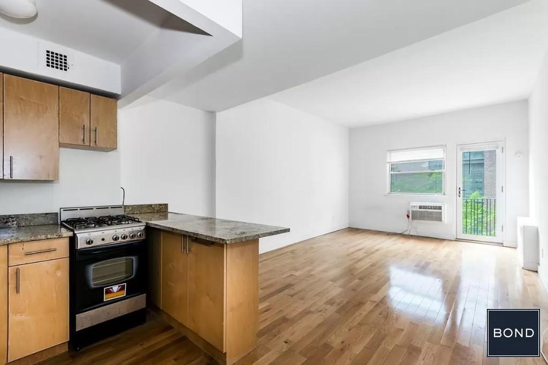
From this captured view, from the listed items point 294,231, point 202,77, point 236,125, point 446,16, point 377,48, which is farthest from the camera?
point 294,231

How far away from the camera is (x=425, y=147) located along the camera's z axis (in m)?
6.10

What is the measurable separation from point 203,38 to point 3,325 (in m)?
2.31

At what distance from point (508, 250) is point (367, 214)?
284 cm

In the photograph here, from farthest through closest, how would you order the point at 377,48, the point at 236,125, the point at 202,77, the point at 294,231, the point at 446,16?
the point at 294,231, the point at 236,125, the point at 202,77, the point at 377,48, the point at 446,16

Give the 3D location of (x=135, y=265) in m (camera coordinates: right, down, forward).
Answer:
(-1.21, 0.73, 2.26)

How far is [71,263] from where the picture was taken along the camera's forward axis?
6.45ft

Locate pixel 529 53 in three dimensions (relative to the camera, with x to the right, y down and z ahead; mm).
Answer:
(3117, -1573, 3160)

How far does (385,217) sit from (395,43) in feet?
17.6

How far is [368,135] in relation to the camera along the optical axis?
694 centimetres

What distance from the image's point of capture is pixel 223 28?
5.19ft

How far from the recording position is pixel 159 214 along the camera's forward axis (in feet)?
10.2

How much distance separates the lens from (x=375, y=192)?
6.80m

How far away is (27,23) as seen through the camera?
1998 mm

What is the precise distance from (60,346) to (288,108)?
4715 mm

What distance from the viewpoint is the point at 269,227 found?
2027mm

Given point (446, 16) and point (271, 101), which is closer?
point (446, 16)

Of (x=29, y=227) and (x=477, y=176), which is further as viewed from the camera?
(x=477, y=176)

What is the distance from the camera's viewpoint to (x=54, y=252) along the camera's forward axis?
1886 millimetres

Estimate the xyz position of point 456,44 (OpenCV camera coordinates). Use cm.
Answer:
(205, -156, 292)

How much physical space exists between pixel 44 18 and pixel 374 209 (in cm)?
682

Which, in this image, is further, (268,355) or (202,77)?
(202,77)

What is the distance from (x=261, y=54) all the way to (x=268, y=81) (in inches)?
22.2
